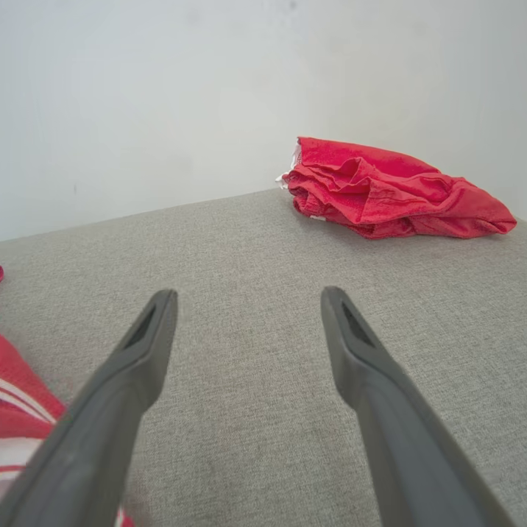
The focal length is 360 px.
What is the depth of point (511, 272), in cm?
25.7
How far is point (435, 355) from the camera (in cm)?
20.4
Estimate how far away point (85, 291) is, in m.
0.285
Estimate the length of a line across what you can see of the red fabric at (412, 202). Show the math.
True span ≈ 20.8 cm
Edges: (286, 174), (515, 225)
Span in pixels = √((515 - 286)² + (225 - 174)²) = 235 px
